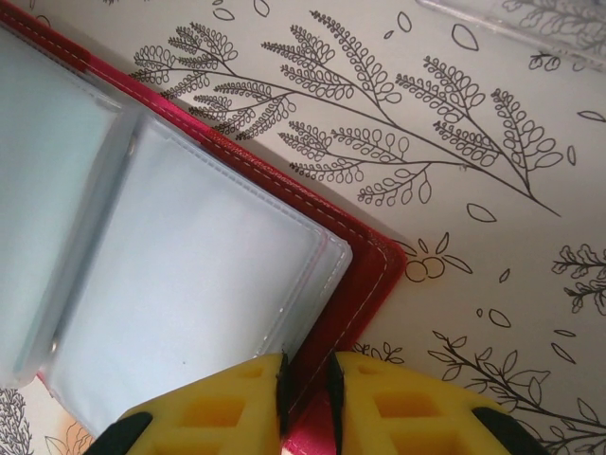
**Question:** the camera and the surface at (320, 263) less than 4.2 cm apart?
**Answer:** No.

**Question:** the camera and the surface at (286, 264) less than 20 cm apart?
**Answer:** Yes.

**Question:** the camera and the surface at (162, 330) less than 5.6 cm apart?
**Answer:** No.

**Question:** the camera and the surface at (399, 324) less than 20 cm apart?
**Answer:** Yes.

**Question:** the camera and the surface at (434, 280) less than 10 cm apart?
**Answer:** Yes.

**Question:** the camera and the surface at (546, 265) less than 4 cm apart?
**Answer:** No.

